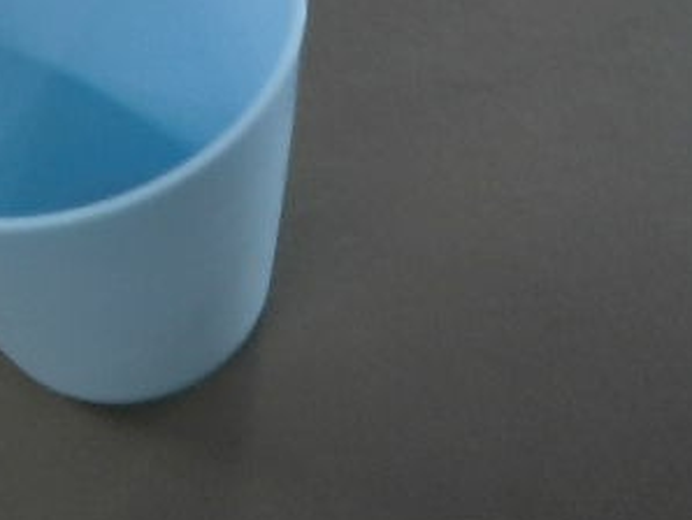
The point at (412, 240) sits 22.8 centimeters from the camera.
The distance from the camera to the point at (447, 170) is 23.7 centimeters.
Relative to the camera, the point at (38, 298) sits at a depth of 15.7 centimeters.
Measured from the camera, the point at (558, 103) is 24.6 centimeters away.
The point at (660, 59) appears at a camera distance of 25.3 centimeters.
